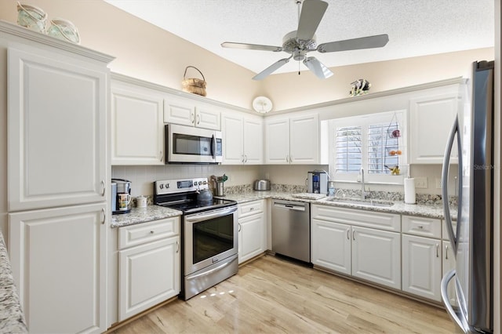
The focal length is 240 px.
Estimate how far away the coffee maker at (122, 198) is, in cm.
216.0
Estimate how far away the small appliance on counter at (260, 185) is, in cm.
394.1
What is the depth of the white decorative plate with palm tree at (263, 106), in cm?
407.4
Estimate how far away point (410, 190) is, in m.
2.633
